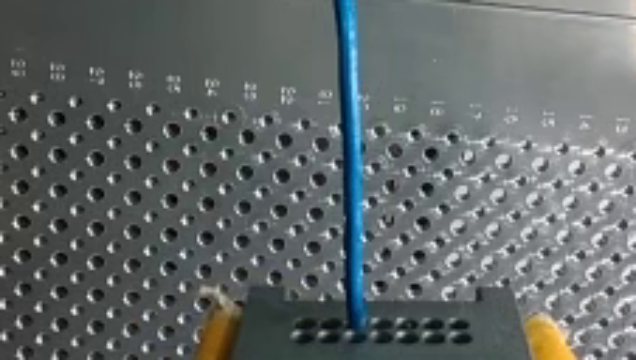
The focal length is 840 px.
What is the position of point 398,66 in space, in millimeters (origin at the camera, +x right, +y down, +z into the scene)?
(42, -60, 444)

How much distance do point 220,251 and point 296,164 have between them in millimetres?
67

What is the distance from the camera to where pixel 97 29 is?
0.45 m

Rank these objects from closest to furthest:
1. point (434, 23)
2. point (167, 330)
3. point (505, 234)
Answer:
point (434, 23) < point (505, 234) < point (167, 330)

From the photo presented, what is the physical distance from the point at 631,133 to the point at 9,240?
0.35 metres

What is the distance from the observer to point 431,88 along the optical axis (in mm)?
446

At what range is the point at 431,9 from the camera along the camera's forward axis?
43.5cm

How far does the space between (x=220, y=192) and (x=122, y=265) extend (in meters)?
0.07

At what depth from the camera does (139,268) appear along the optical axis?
19.03 inches

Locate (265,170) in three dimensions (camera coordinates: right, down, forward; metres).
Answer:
(-0.028, -0.005, 0.463)

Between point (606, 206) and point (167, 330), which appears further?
point (167, 330)

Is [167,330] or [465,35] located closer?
[465,35]

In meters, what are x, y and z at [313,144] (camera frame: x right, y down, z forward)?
(-0.002, -0.019, 0.458)

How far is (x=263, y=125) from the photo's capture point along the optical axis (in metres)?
0.46

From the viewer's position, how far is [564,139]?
449 mm

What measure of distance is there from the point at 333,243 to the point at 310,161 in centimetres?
4.9

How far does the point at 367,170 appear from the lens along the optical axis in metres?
0.46

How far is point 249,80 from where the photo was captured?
1.477 ft

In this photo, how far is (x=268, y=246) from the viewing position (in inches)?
18.70

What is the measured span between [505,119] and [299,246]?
13.3 centimetres

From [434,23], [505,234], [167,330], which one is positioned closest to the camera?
[434,23]

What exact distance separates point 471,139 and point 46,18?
229 millimetres
